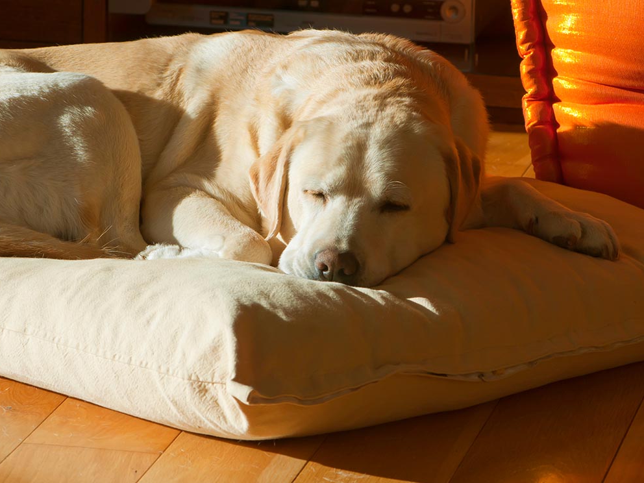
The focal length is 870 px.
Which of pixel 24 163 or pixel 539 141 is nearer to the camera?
pixel 24 163

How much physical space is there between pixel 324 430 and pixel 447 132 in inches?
35.8

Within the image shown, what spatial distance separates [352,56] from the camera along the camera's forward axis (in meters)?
2.59

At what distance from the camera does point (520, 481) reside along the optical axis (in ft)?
5.64

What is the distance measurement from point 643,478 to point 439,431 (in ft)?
1.40

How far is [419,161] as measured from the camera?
222cm

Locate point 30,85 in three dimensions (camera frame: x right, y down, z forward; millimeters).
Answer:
(-881, -473, 2639)

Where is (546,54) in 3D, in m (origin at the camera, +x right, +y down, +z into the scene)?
(0.80, -0.66, 3.10)

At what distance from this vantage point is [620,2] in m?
2.74

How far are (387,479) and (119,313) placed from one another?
2.21 feet

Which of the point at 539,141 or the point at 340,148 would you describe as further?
the point at 539,141

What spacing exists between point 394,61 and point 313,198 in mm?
567

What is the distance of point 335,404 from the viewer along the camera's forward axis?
5.82 ft

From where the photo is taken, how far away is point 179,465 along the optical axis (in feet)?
5.76

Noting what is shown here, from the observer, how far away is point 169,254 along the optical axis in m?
2.56

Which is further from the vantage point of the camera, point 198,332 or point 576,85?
point 576,85

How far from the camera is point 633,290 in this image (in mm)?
2183

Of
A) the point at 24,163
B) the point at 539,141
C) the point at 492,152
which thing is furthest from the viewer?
the point at 492,152

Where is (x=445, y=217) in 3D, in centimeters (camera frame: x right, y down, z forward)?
(33, -6, 235)

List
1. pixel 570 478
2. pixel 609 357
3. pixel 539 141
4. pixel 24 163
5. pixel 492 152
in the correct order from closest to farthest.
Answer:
1. pixel 570 478
2. pixel 609 357
3. pixel 24 163
4. pixel 539 141
5. pixel 492 152

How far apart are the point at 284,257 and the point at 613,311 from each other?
2.71ft

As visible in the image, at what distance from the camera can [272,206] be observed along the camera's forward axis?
2422 millimetres

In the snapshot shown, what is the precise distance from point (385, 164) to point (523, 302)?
478mm
